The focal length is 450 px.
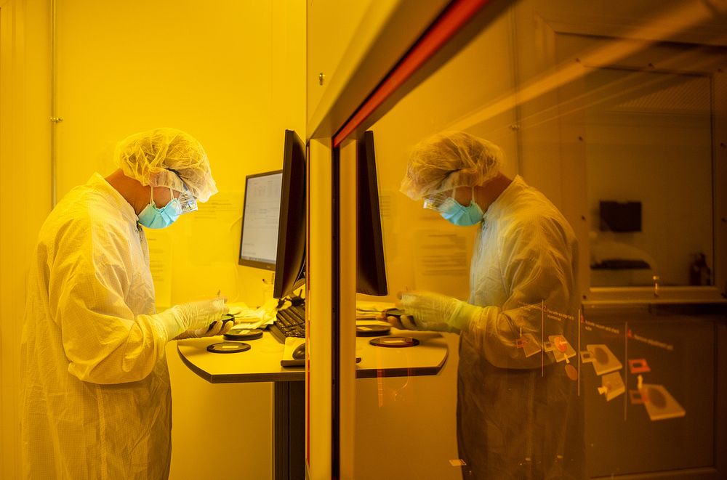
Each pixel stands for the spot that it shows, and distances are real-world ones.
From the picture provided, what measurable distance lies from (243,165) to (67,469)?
1.45m

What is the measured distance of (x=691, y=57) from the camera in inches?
8.0

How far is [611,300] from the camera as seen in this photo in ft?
0.85

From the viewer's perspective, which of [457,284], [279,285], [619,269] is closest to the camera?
[619,269]

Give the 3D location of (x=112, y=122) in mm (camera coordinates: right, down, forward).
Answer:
(-1190, -558, 2154)

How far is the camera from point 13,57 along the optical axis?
6.66ft

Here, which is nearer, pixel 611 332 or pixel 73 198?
pixel 611 332

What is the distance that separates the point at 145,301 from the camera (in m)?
1.40

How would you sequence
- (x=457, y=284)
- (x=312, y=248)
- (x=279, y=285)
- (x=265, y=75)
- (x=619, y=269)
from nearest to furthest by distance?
(x=619, y=269), (x=457, y=284), (x=312, y=248), (x=279, y=285), (x=265, y=75)

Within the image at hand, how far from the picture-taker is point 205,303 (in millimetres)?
1594

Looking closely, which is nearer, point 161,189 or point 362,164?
point 362,164

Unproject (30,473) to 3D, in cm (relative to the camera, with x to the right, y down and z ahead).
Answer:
(-94, 66, 128)

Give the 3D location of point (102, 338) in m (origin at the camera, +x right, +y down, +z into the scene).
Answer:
(-0.67, 0.25, 1.17)

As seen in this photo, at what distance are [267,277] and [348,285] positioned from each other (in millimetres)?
1311

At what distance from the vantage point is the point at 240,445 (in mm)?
2230

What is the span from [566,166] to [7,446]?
8.61 ft

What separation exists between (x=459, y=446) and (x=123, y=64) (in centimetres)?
230

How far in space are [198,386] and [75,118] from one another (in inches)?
55.1

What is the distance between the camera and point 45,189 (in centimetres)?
208

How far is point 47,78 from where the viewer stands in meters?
2.08

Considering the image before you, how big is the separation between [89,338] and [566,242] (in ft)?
4.02

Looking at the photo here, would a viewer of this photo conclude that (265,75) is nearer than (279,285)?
No

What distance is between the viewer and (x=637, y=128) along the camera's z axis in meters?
0.24
